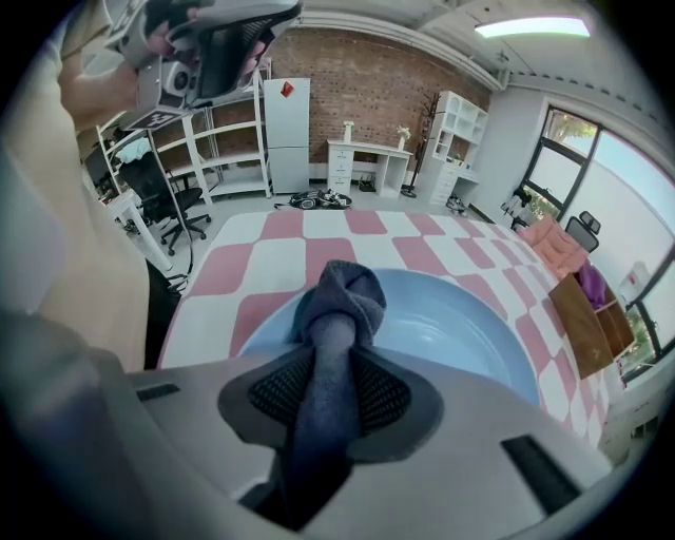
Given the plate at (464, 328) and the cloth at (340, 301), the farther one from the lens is the plate.
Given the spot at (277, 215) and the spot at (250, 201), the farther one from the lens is the spot at (250, 201).
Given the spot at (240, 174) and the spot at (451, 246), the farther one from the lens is the spot at (240, 174).
